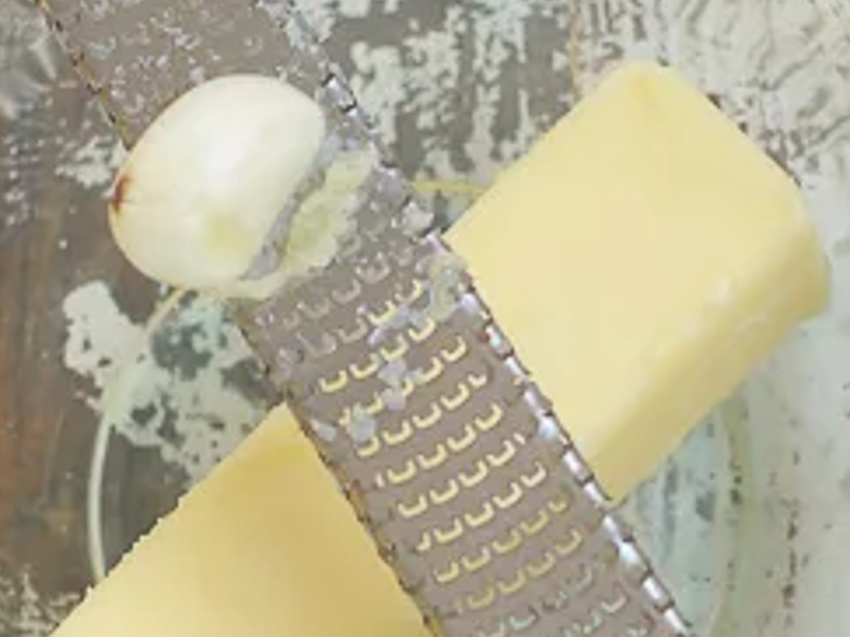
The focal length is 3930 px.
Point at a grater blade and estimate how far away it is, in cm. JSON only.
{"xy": [390, 257], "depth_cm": 44.4}
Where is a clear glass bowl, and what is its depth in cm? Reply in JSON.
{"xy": [78, 400], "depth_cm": 51.6}
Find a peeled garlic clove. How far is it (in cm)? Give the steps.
Location: (215, 180)
Edges: (138, 267), (295, 92)
Size in the image = sqrt((295 - 138)^2 + (267 - 92)^2) = 235 px
True size: about 2.6 cm
Distance = focal length * true size / size in the image = 3930 * 2.6 / 235 = 43.5 cm
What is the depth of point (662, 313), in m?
0.465
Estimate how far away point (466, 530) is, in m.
0.439
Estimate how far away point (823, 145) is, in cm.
50.1
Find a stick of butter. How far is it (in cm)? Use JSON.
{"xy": [302, 579], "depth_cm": 46.7}
